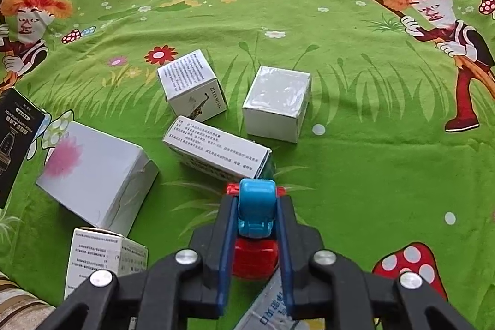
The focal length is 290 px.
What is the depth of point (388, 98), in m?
0.227
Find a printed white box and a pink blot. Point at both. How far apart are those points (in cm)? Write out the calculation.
Printed white box: at (193, 90), depth ≈ 20.3 cm
Pink blot: at (64, 159), depth ≈ 18.7 cm
Difference across the image ≈ 11.8 cm
Depth difference = 20.3 - 18.7 = 1.6 cm
Total distance = √(difference across the image² + depth difference²) = √(11.8² + 1.6²) = 11.9 cm
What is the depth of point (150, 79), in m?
0.273
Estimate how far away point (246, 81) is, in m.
0.252
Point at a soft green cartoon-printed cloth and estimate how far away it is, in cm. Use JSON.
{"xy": [456, 152], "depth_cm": 19.0}
